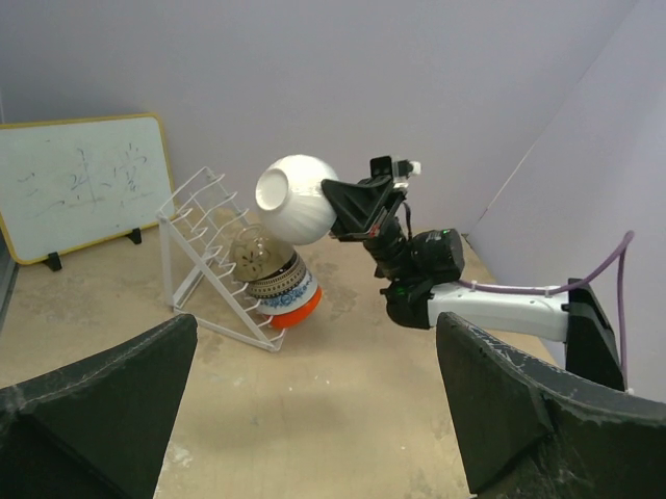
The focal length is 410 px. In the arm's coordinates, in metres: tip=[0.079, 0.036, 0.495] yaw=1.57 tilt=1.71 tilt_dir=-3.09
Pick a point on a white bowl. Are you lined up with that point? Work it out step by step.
White bowl: at (297, 198)
Spot straight below the gripper: below the picture
Gap right in the picture ≈ 0.014 m
Gap up in the picture ≈ 0.311 m
Picture right, in the arm's axes = (cos(yaw), sin(yaw)) = (cos(1.57), sin(1.57)) = (0.001, 1.000)
Picture up, in the arm's axes = (-sin(yaw), cos(yaw)) = (-1.000, 0.001)
Move = gap right × picture right + gap up × picture up = 0.014 × (0.001, 1.000) + 0.311 × (-1.000, 0.001) = (-0.311, 0.014) m
Target = tip + move = (0.079, 0.036) + (-0.311, 0.014) = (-0.232, 0.050) m
Distance to move = √((-0.311)² + 0.014²) = 0.311 m
Lined up (within 0.02 m)? 0.311 ≥ 0.02, so no
